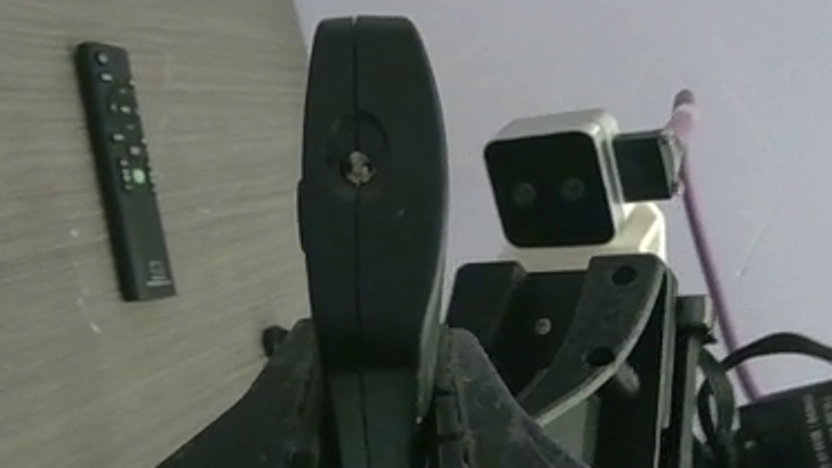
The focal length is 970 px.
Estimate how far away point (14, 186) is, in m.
0.485
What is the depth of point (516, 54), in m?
0.833
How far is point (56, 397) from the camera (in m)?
0.475
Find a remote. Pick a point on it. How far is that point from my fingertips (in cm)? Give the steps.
Where the fingertips would meet: at (374, 344), depth ≈ 14.9 cm
Remote: at (101, 61), depth ≈ 55.6 cm
Forward = object depth − fingertip depth = 55.6 − 14.9 = 40.7 cm
Right of the fingertips ≈ -16.7 cm
Down from the fingertips ≈ -11.3 cm
Distance = √(forward² + right² + down²) = √(40.7² + (-16.7)² + (-11.3)²) = 45.4 cm
